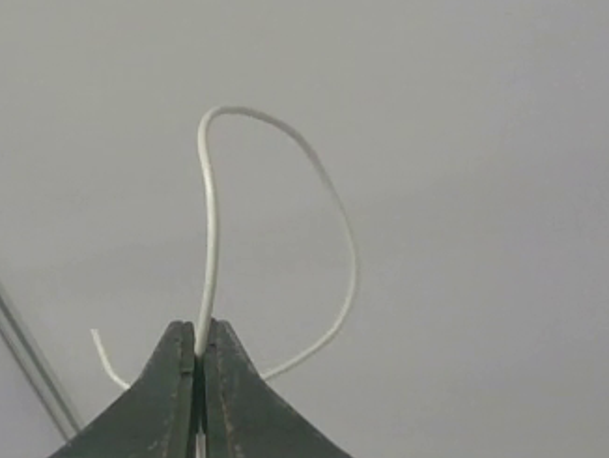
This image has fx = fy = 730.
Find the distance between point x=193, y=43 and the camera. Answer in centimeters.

Somewhere near 57 centimeters.

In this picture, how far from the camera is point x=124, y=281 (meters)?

0.77 meters from the camera.

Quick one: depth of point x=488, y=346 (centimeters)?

The camera is 55 centimeters from point x=488, y=346.

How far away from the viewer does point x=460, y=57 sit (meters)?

0.47 meters, roughly.

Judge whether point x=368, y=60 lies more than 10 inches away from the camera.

Yes

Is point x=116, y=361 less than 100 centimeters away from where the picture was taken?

Yes

